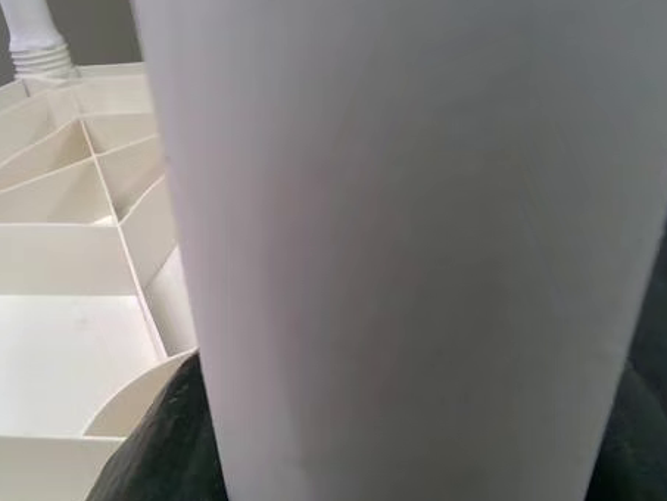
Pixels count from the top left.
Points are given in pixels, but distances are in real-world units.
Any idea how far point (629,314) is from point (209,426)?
4.4cm
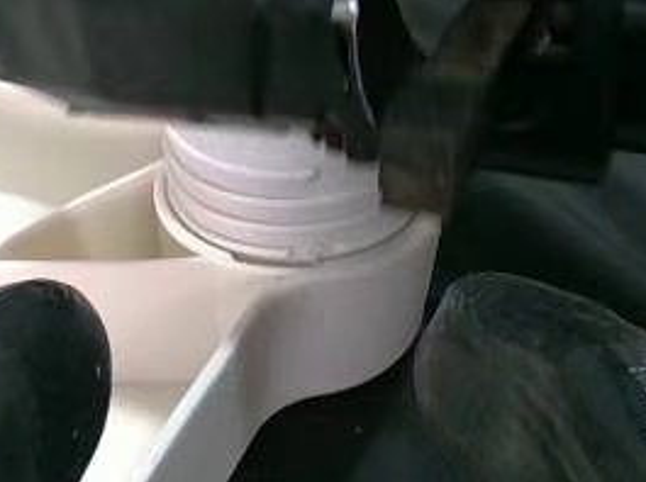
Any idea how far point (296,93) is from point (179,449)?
6.7cm
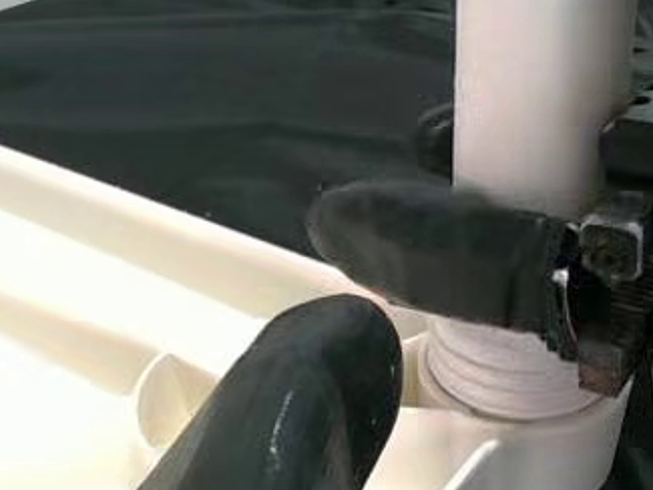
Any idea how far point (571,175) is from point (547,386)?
5.2cm
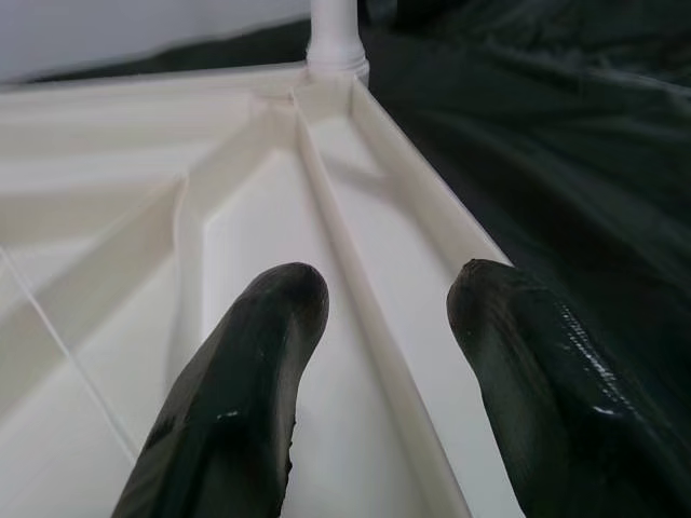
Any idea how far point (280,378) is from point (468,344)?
4.0cm
